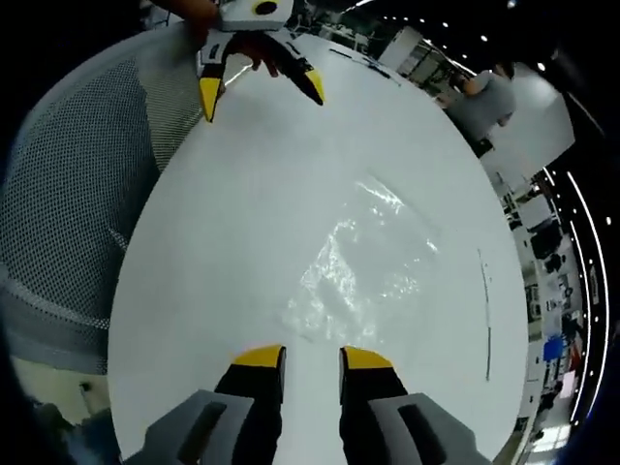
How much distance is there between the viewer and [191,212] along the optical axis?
166 millimetres

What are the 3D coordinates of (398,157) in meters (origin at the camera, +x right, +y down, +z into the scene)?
(0.170, -0.171, 0.341)

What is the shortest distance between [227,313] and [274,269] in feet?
0.184

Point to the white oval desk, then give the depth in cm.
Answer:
(242, 174), 20.1 cm

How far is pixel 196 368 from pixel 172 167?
0.197 metres

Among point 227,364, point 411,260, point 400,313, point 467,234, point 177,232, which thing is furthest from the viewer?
point 467,234

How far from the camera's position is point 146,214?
0.483ft

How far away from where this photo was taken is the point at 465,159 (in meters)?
0.633

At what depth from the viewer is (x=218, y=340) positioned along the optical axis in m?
0.138

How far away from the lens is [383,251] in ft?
0.763

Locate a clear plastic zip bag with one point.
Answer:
[373, 266]

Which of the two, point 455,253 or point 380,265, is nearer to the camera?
point 380,265

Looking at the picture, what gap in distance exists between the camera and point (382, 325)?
7.71 inches

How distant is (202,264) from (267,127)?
20.1 cm

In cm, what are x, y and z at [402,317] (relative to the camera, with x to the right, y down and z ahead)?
(10.7, 8.1, 21.0)

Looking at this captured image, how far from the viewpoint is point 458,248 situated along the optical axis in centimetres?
31.5

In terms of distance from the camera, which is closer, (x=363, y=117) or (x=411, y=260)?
(x=411, y=260)

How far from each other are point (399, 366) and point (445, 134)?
909mm

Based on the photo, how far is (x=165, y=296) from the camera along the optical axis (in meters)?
0.133
